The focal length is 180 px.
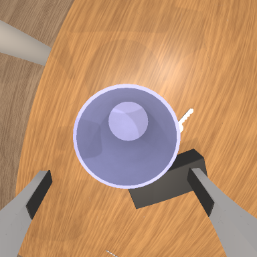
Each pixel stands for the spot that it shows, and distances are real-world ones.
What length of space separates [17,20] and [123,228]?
4.059ft

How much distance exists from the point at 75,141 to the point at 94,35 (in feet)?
0.570

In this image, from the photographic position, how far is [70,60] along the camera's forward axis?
0.791 feet

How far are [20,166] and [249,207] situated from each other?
0.457m

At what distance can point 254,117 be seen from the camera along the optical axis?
0.251 meters

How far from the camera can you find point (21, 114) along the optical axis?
0.932 m

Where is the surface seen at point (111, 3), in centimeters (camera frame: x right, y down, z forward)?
(-2.4, -19.1, 22.4)

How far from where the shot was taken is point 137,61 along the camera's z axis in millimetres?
241

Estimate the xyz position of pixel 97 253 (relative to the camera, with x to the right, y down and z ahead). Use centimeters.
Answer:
(-6.2, 26.3, 30.5)

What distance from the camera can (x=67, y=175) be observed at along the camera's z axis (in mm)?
273

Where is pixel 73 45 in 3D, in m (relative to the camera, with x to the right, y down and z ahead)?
(-0.082, -0.124, 0.237)

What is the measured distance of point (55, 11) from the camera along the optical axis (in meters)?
0.821

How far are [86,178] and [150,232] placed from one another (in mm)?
160

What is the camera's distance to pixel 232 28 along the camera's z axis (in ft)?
0.743

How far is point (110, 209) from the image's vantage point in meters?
0.283

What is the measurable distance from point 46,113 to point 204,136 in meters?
0.248

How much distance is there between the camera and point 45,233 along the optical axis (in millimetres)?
299
